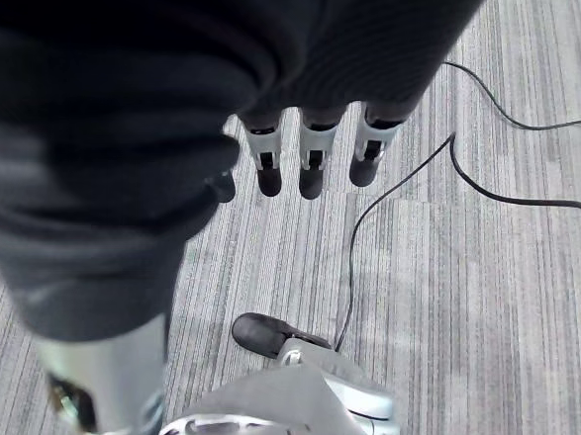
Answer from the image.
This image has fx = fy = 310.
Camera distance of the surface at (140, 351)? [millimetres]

69 mm

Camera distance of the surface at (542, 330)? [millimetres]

618 mm

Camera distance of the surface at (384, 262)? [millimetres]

644 mm

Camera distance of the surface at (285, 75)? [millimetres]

77 mm

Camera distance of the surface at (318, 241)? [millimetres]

652 mm

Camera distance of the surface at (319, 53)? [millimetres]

76 mm

